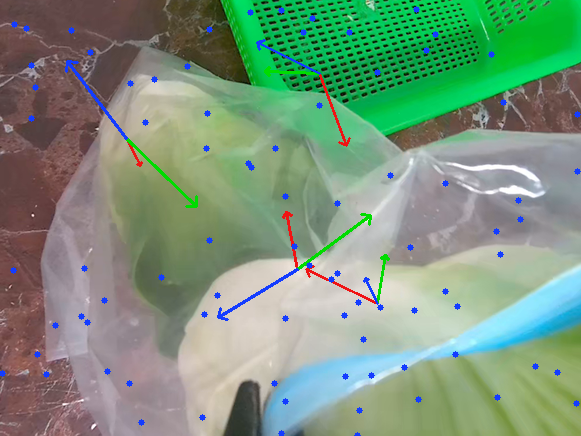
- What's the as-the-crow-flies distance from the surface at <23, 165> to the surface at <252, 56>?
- 0.180 meters
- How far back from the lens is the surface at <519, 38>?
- 0.436 meters
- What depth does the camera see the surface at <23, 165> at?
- 0.270 meters
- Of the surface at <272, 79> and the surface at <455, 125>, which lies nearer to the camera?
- the surface at <272, 79>
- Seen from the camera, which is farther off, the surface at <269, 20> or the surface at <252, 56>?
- the surface at <269, 20>
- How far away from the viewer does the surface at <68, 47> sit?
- 0.290 meters
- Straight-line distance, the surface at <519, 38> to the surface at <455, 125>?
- 0.116 meters
